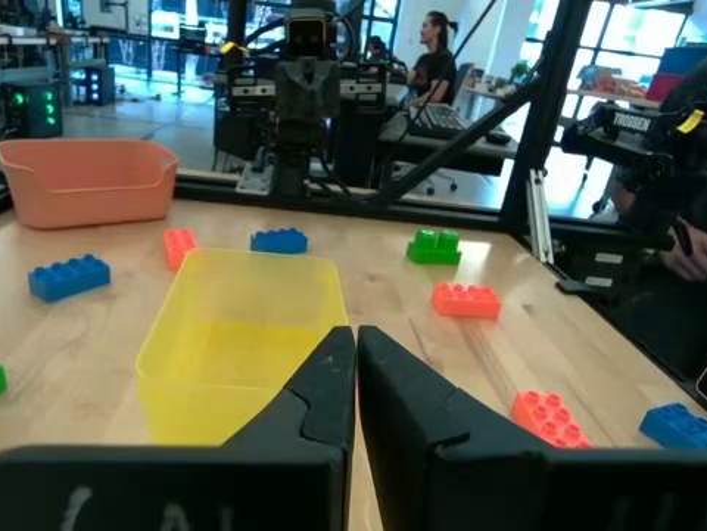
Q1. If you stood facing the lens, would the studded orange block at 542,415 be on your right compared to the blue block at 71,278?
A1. No.

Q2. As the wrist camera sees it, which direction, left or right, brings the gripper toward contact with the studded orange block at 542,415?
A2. Right.

